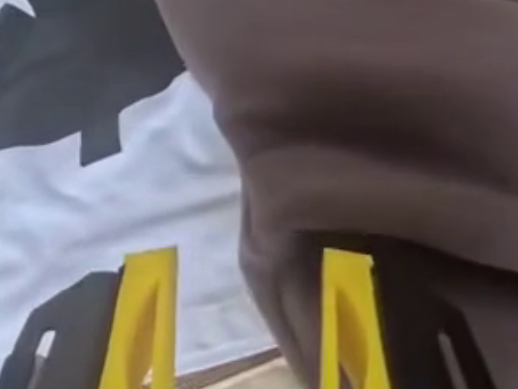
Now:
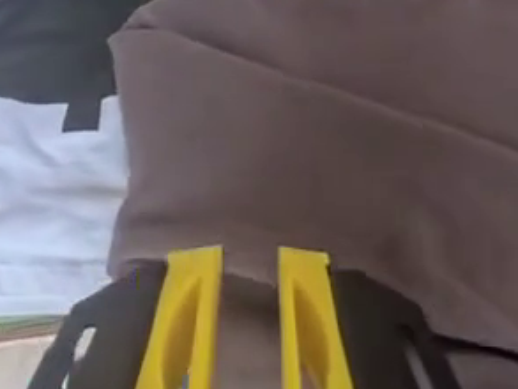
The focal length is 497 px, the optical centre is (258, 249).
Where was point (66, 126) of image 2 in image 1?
[85, 158]
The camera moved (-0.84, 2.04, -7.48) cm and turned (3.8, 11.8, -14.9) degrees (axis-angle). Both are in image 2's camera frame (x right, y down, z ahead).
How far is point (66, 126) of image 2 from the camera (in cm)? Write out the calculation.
Same point in image 1: (85, 158)
Lens distortion: too large to triangulate
Depth by eye ≈ 35.0 cm
